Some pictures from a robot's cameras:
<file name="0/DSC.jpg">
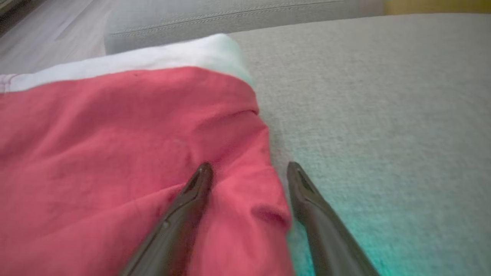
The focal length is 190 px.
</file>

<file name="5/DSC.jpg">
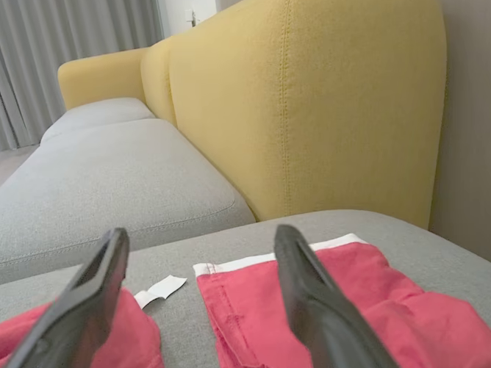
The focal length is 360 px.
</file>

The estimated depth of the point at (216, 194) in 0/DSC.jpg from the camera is 9.0 cm.
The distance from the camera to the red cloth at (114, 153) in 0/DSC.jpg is 9.4 cm.
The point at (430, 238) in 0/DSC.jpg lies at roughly 8.0 cm from the camera.
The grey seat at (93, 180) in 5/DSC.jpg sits 71.5 cm from the camera.
